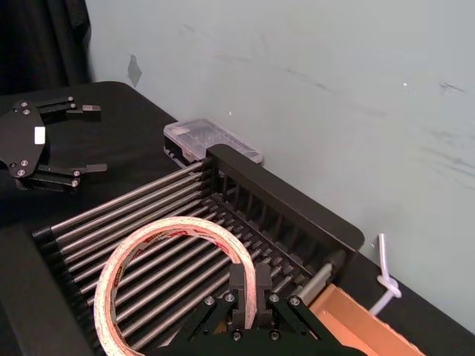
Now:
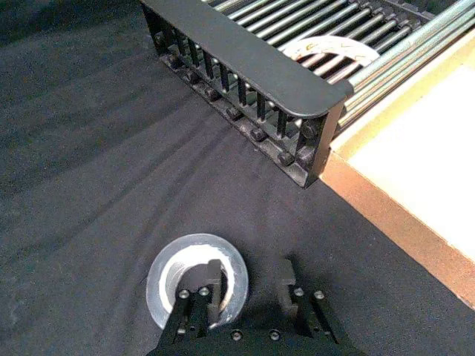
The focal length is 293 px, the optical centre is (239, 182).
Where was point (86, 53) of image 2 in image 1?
out of view
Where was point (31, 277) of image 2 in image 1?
out of view
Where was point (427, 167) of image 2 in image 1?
out of view
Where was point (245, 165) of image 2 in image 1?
out of view
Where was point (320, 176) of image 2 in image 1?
out of view
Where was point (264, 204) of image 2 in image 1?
out of view
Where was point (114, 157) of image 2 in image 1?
out of view
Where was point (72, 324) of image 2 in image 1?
out of view
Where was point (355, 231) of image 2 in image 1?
out of view
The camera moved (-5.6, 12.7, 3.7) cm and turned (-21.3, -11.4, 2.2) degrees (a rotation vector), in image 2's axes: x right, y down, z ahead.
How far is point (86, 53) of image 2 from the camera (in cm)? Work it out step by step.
In image 1: out of view, so can't triangulate
Depth by eye ≈ 32.9 cm
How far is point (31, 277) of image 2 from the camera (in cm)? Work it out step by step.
In image 1: out of view, so can't triangulate
Depth by eye ≈ 20.1 cm
